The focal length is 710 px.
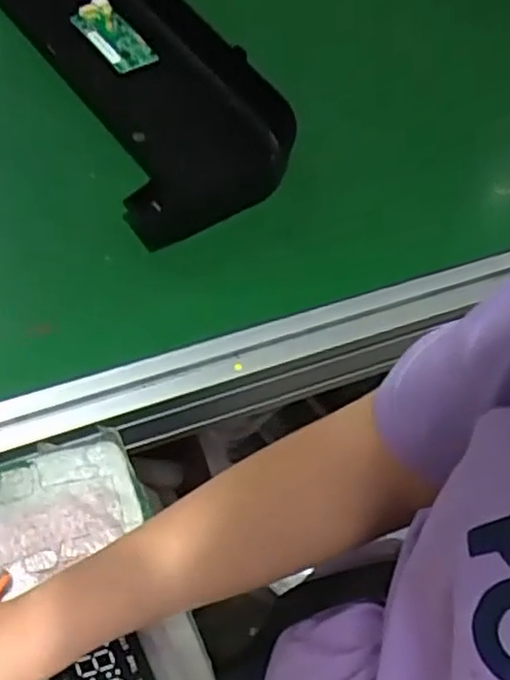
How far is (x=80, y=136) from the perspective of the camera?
0.70m

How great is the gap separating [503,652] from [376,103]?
114.3 cm

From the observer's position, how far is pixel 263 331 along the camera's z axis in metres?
0.59

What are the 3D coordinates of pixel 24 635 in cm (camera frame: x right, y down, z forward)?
(-12.3, 15.7, 35.0)

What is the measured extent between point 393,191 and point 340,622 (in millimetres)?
1131

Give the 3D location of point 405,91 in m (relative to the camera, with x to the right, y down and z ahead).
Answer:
(0.244, -0.405, 1.314)

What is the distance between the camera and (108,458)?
19.64 inches

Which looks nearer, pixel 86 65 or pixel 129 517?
pixel 129 517

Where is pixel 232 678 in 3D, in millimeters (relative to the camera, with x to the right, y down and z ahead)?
(-15, 232, 462)

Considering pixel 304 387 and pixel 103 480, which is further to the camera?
pixel 304 387

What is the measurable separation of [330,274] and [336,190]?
0.567ft

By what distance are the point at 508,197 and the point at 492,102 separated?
0.23 meters

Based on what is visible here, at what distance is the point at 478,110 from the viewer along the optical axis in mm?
1338

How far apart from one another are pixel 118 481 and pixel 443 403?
25.9 cm

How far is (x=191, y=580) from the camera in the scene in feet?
1.23

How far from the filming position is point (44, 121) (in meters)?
0.73

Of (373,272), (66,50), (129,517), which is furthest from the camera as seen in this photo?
(373,272)

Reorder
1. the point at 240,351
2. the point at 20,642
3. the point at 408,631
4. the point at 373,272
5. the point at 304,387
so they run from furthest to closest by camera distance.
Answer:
the point at 373,272 > the point at 304,387 > the point at 240,351 > the point at 20,642 > the point at 408,631

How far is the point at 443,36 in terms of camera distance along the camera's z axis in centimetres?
121.9

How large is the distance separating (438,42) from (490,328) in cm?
102.9

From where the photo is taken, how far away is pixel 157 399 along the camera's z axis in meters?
0.54

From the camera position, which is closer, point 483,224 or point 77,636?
point 77,636

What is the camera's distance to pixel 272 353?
58.6 centimetres
